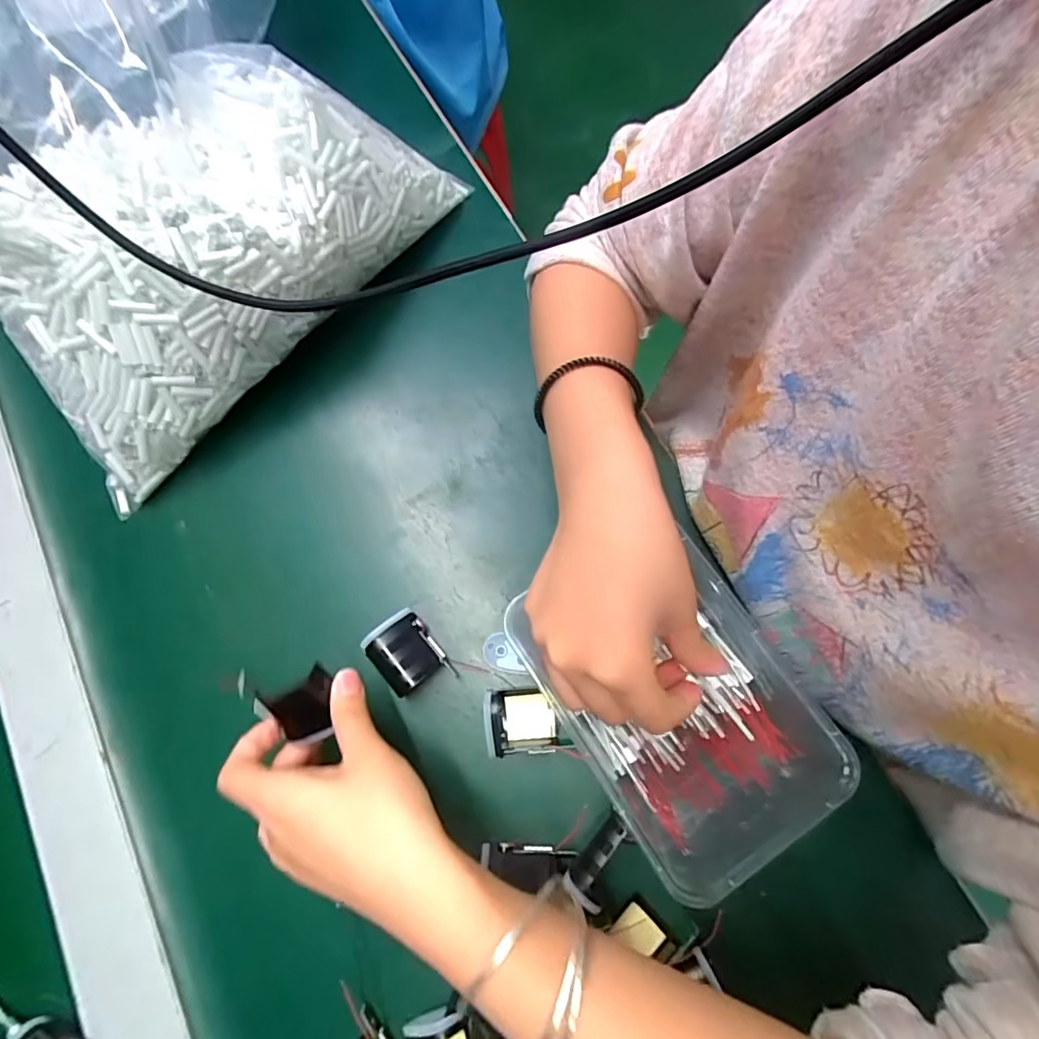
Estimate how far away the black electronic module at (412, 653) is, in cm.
31.8
